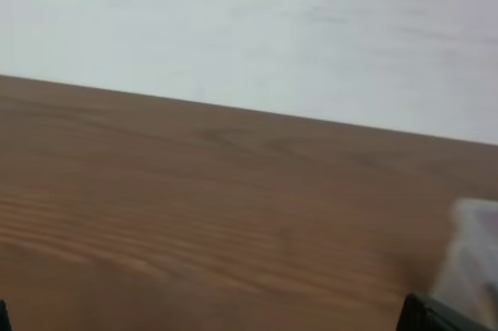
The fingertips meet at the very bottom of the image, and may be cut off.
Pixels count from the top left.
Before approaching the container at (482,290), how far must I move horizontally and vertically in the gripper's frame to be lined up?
Right 0.163 m, down 0.089 m.
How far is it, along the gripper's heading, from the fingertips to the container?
0.106 m.
